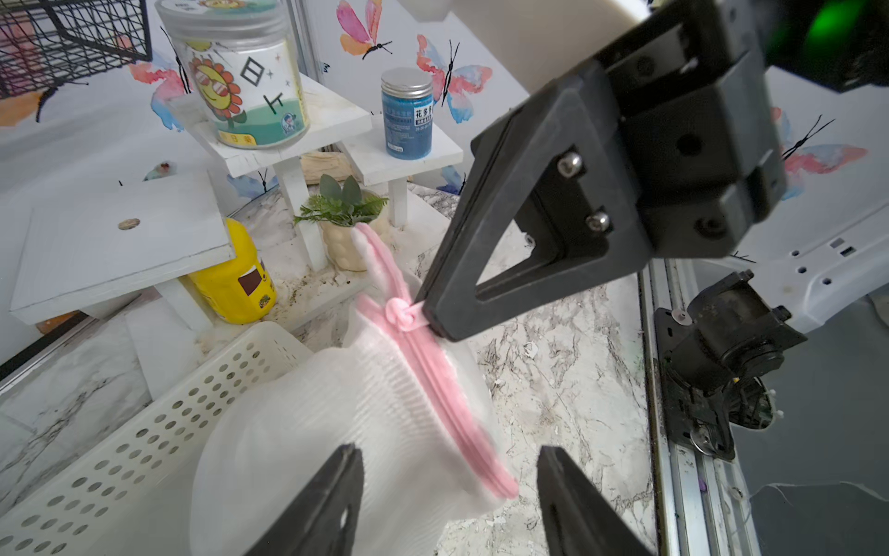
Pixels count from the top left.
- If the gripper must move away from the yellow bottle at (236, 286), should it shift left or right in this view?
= right
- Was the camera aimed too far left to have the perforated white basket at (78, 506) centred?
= no
